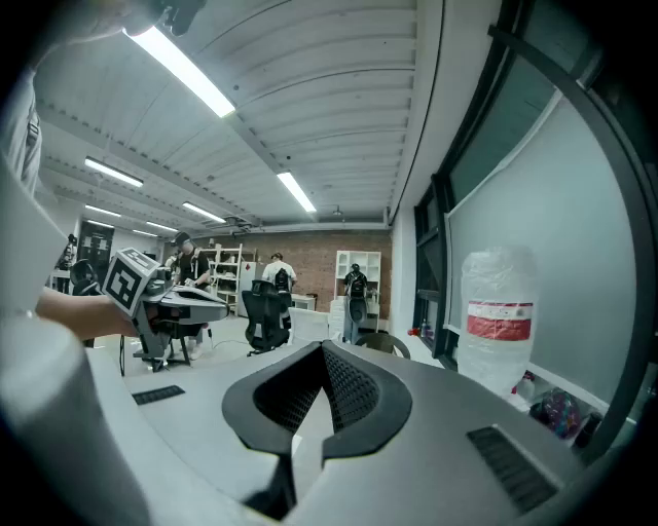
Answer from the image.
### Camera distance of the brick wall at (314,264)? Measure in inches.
around 159.7 inches

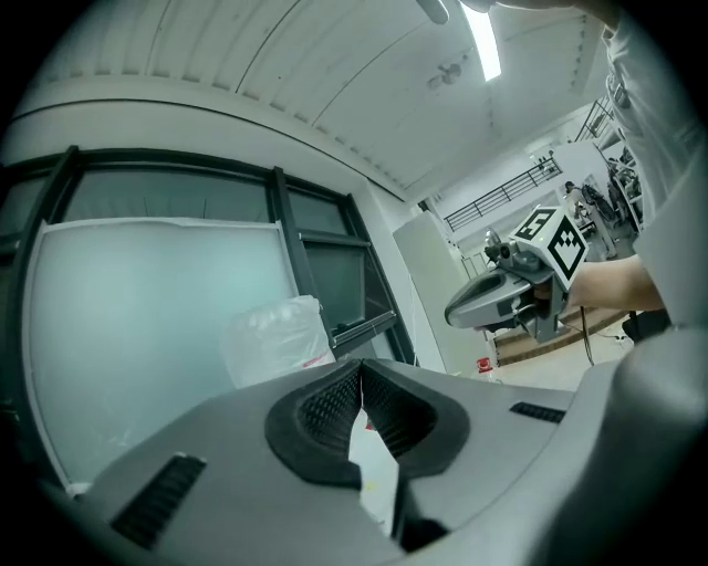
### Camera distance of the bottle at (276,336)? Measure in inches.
around 12.6 inches

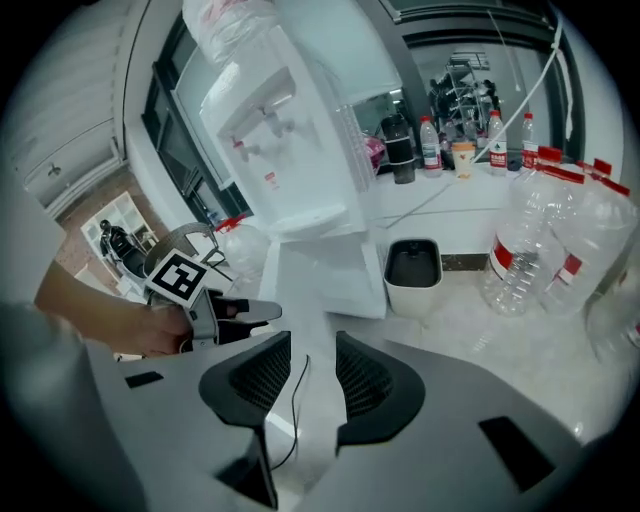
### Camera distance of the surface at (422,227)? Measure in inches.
around 20.8 inches

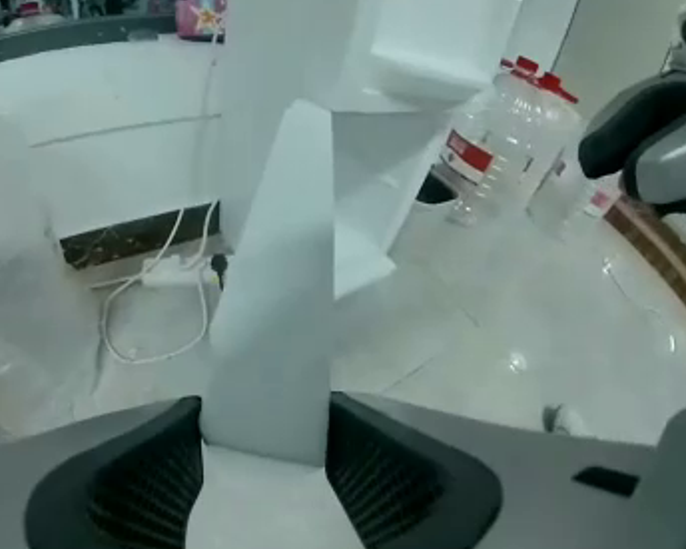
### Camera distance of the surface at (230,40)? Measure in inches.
around 13.5 inches

